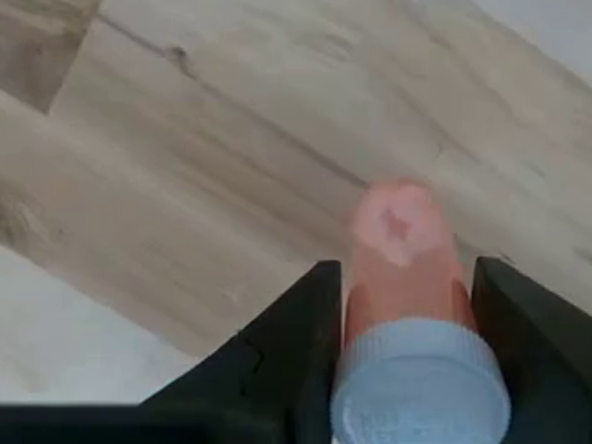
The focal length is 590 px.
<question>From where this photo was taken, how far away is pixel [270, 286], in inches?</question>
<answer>7.0 in</answer>
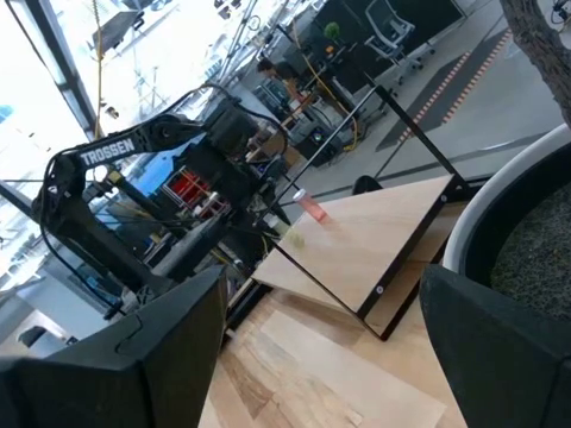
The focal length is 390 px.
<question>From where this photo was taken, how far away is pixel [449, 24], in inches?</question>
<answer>161.2 in</answer>
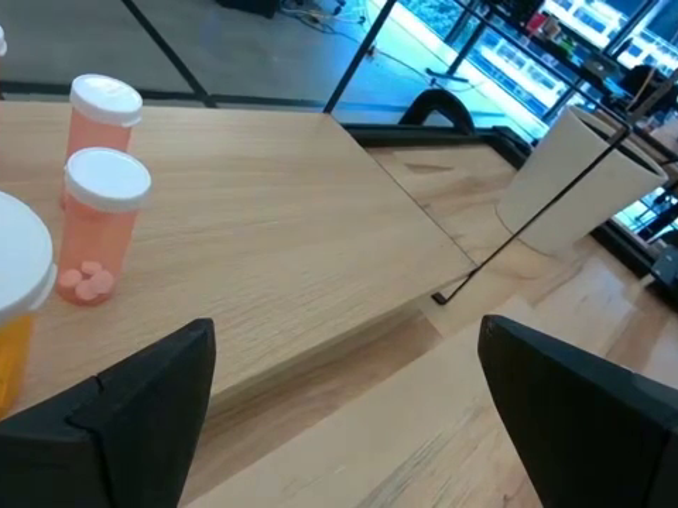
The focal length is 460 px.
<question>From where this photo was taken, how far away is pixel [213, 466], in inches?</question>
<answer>8.1 in</answer>
